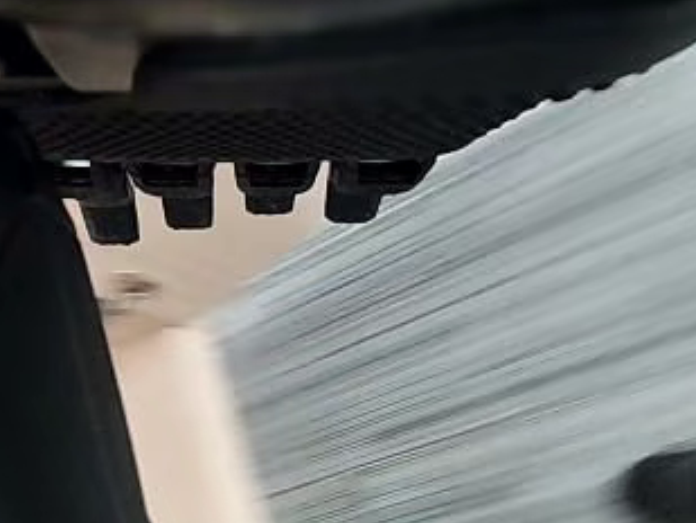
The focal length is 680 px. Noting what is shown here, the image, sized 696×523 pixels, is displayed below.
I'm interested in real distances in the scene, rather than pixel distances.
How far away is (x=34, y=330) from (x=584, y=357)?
58.9cm

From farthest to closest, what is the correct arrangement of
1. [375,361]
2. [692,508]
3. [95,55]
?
[375,361], [692,508], [95,55]

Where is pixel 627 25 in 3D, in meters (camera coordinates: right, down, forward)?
(0.021, -0.018, 0.060)

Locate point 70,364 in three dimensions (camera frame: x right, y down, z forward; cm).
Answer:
(-3.0, 1.1, 6.9)

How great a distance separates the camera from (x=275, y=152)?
81 millimetres

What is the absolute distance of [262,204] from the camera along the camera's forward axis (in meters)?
0.13

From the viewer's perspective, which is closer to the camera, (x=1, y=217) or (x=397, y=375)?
(x=1, y=217)

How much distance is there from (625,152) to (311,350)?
0.33 metres

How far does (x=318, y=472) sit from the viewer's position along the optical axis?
2.162 feet

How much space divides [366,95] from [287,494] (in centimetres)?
65.1

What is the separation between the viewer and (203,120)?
2.75 inches

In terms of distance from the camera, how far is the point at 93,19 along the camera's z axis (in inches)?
2.05

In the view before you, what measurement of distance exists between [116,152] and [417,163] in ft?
0.15

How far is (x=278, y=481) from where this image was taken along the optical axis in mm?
672

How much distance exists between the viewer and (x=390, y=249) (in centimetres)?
70.4

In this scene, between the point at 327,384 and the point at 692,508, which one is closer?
the point at 692,508

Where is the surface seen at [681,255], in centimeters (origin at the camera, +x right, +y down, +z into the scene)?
(26.5, -0.1, 60.1)

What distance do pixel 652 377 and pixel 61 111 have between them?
0.59 metres

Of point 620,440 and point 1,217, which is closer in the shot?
point 1,217

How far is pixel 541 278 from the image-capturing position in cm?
63.8

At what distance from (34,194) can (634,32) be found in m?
0.06

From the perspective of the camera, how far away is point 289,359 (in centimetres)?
70.9

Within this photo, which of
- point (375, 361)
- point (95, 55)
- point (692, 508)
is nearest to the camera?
point (95, 55)
